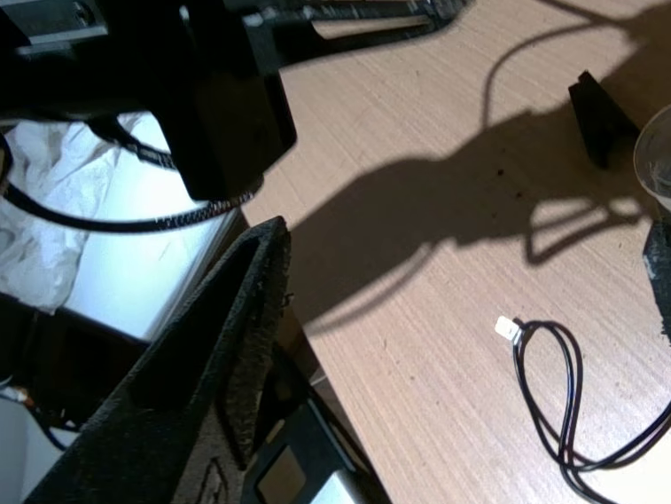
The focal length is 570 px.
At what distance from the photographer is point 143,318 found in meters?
1.561

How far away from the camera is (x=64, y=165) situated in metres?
2.201

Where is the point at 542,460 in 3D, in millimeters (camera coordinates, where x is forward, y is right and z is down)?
(313, 117, 119)

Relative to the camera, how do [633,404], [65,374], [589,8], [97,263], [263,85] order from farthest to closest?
[97,263]
[65,374]
[589,8]
[633,404]
[263,85]

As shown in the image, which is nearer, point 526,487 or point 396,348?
point 526,487

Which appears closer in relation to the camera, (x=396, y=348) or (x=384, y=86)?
(x=396, y=348)

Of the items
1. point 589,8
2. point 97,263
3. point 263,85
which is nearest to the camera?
point 263,85

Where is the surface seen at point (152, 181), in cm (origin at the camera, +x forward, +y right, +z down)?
(172.3, -50.3, -19.7)

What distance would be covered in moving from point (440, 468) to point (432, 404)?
0.042m

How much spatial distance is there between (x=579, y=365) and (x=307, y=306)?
0.272 m

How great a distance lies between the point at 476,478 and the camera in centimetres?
34.3

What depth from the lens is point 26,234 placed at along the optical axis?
2335 millimetres

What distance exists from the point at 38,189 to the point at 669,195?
7.795 ft

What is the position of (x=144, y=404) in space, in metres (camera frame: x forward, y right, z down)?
(0.078, -0.024, 0.019)

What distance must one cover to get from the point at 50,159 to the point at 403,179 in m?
2.085

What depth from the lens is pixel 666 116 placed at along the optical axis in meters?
0.224

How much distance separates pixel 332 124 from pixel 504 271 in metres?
0.281

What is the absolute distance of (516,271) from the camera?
36.2cm

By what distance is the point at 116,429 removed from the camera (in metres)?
0.075

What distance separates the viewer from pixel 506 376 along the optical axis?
0.347 metres

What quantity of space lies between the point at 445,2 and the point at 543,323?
22.4 cm

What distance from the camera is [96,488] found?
0.069 meters
